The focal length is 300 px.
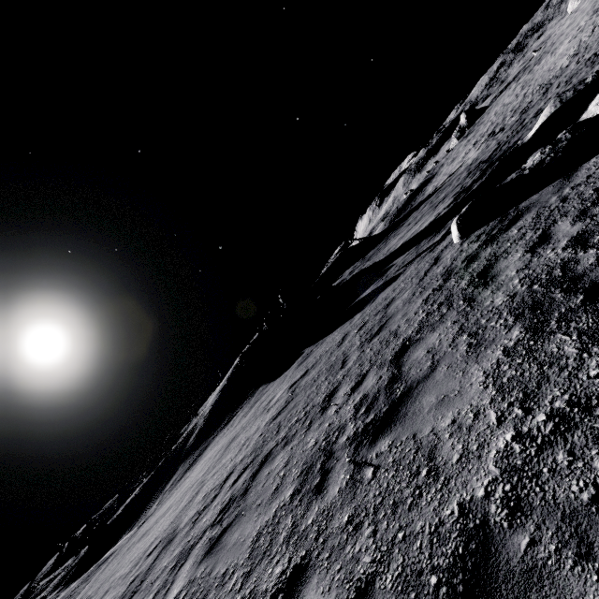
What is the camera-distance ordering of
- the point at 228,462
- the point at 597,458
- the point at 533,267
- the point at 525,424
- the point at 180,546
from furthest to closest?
the point at 228,462 → the point at 180,546 → the point at 533,267 → the point at 525,424 → the point at 597,458

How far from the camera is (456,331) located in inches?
191

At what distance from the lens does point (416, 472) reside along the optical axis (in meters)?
3.14

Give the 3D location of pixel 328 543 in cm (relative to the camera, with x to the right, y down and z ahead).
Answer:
(33, 269, 331)

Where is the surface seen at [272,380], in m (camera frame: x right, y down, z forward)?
(-1.43, 4.34, 16.06)

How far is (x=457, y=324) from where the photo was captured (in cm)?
502

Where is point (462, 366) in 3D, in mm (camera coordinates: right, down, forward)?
(2163, 886, 3967)

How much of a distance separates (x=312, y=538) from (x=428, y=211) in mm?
27564

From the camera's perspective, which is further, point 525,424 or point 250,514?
point 250,514

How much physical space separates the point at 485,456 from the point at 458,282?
4687mm

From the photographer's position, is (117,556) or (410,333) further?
(117,556)

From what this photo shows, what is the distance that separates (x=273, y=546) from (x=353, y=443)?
1728 mm

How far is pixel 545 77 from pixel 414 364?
5242cm

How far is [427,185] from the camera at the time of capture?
74938mm

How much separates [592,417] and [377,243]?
157 ft

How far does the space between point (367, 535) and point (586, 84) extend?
1573 cm

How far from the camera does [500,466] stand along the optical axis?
2.47m

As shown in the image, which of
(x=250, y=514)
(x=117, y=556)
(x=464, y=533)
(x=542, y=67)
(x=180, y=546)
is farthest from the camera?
(x=542, y=67)

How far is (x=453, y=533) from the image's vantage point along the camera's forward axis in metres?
2.34

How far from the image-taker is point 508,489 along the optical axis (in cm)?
228

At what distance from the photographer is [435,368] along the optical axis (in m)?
4.45

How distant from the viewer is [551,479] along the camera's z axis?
2.11 metres

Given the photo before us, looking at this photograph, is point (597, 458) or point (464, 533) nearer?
point (597, 458)
